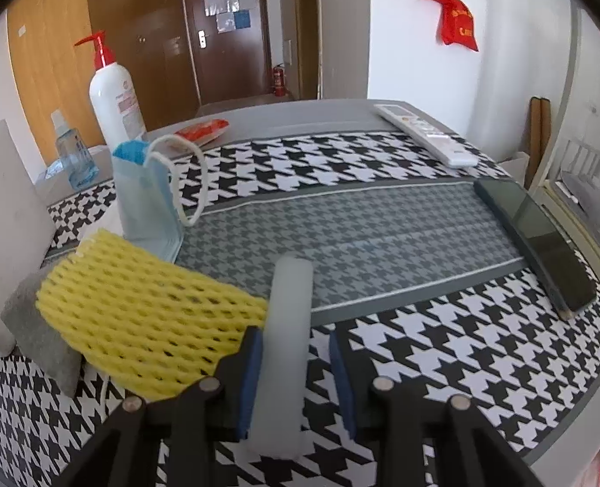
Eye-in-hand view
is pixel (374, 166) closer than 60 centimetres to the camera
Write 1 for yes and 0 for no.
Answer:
1
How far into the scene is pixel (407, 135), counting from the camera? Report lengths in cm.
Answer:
It's 31.3 centimetres away.
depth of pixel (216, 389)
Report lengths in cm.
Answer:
Estimated at 6.9 centimetres.
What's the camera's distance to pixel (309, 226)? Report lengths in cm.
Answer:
Looks like 18.8 centimetres.
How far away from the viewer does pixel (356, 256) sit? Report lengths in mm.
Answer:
I'd say 167 millimetres.
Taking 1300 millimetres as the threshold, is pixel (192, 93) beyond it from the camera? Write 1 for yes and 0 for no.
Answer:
1
